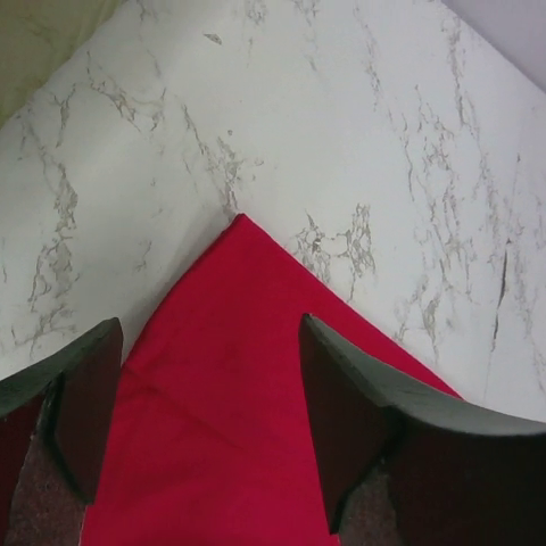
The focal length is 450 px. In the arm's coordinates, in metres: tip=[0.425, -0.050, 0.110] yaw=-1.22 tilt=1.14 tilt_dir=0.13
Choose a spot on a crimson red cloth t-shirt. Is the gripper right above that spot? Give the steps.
Crimson red cloth t-shirt: pixel (211, 463)
Spot straight below the gripper: (135, 344)
Gap right in the picture ≈ 0.043 m
Gap up in the picture ≈ -0.062 m
Picture right, in the arm's axes = (cos(yaw), sin(yaw)) = (cos(-1.22), sin(-1.22)) = (0.344, -0.939)
Picture up, in the arm's axes = (-sin(yaw), cos(yaw)) = (0.939, 0.344)
Move = gap right · picture right + gap up · picture up = 0.043 · (0.344, -0.939) + (-0.062) · (0.939, 0.344) = (-0.043, -0.062) m
Target = tip + move = (0.425, -0.050) + (-0.043, -0.062) = (0.382, -0.112) m
Distance to move = √((-0.043)² + (-0.062)²) = 0.075 m
Lined up (within 0.02 m)? 0.075 ≥ 0.02, so no
